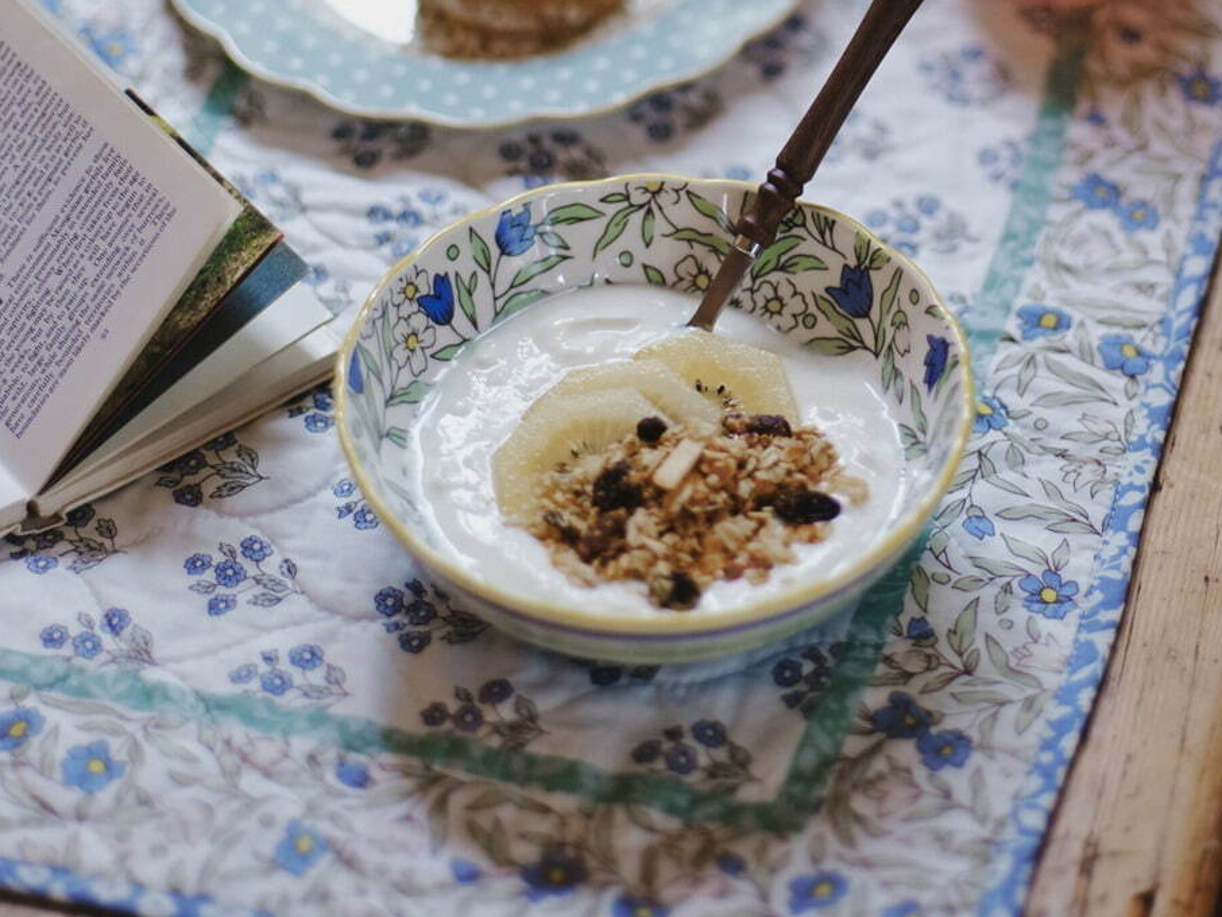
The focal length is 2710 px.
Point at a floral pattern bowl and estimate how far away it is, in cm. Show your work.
Pixel: (671, 252)
Endpoints: (336, 372), (966, 378)
Size in the image = sqrt((966 - 336)**2 + (378 - 372)**2) = 630 px
True size ~ 15.3 cm
Depth = focal length * true size / size in the image = 2710 * 15.3 / 630 = 65.8 cm
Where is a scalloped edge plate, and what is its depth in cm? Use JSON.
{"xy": [559, 82], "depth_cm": 74.6}
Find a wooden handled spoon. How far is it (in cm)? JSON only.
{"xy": [832, 107], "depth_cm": 67.1}
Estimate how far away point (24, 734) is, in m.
0.619
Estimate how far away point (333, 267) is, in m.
0.715
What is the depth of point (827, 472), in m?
0.633
